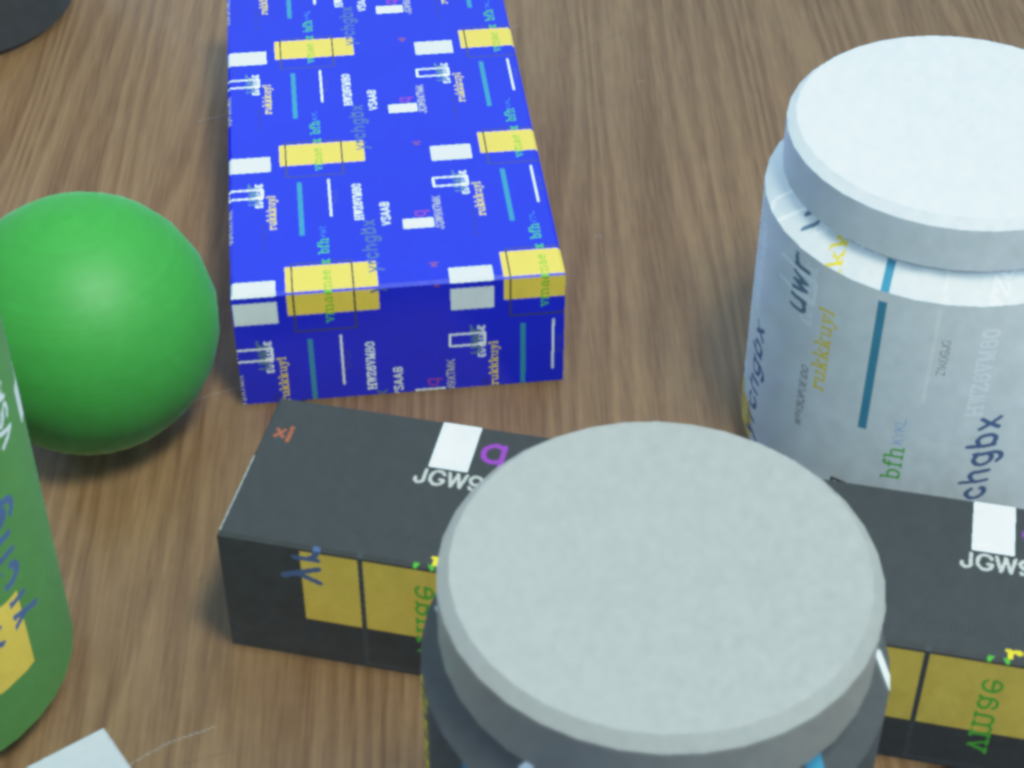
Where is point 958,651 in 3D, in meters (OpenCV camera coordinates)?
(0.093, 0.056, 0.391)

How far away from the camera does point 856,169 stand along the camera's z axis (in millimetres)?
419

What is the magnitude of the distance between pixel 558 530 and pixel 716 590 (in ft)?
0.09

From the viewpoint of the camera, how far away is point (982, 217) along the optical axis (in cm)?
40.5

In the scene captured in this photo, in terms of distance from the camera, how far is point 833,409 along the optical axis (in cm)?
44.7

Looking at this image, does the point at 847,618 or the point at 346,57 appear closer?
the point at 847,618

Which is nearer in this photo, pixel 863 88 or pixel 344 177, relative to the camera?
pixel 863 88

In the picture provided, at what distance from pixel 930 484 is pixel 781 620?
17.7cm

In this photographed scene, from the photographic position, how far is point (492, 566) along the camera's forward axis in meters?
0.29

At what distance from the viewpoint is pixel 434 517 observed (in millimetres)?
420

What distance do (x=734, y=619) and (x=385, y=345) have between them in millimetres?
227

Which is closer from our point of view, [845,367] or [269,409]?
[845,367]

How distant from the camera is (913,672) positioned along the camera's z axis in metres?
0.40

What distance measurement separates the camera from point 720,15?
25.87 inches

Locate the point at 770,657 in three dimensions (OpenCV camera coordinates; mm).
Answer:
(38, 40, 279)

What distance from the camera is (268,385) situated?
50.1 cm

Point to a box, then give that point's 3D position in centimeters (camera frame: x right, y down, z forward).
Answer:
(385, 202), at (-3.4, -4.9, 51.0)

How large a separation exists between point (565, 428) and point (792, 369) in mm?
72
